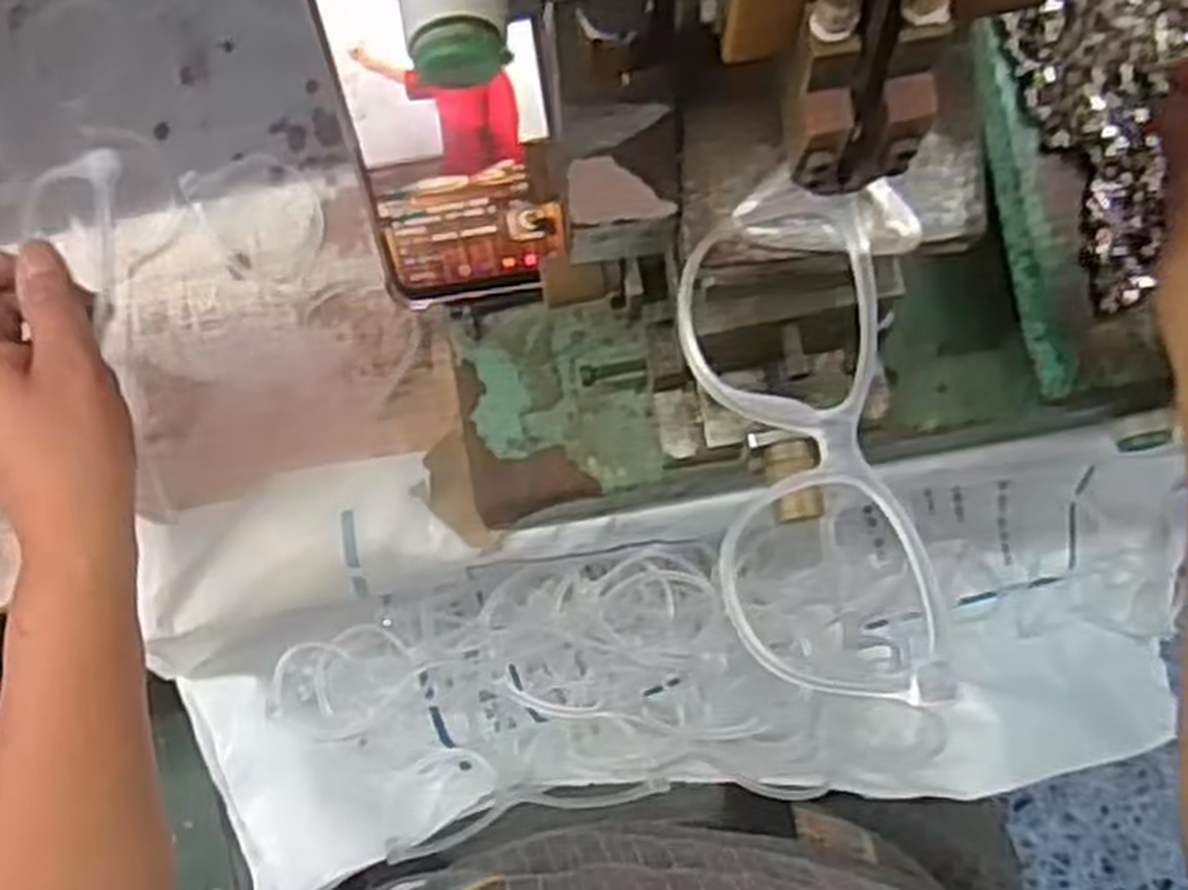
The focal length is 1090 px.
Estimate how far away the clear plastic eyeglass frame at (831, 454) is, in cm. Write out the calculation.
Edges: (736, 214), (832, 695)
Physical size ≈ 12.6 cm
Size in pixels = √((832 - 736)² + (695 - 214)²) = 490 px
Distance from the camera = focal length · physical size / size in pixels = 1090 · 12.6 / 490 = 28.0 cm
